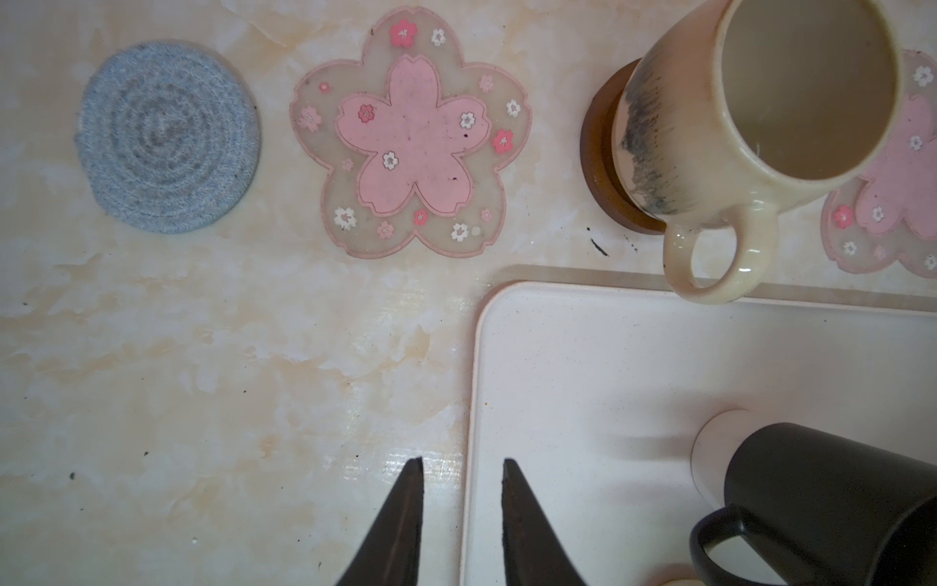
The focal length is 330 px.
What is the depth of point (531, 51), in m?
0.221
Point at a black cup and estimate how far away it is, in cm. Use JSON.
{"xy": [831, 503], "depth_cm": 14.9}
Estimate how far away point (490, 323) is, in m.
0.218
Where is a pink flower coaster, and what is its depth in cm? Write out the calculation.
Pixel: (415, 123)
Endpoints: (326, 167), (526, 102)
Size in the image = √((526 - 326)² + (167 - 102)²) = 210 px
Physical size ≈ 13.8 cm
Distance = focal length · physical size / size in the image = 330 · 13.8 / 210 = 21.7 cm
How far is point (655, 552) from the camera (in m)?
0.228
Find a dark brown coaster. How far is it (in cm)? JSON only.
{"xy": [606, 188], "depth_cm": 21.4}
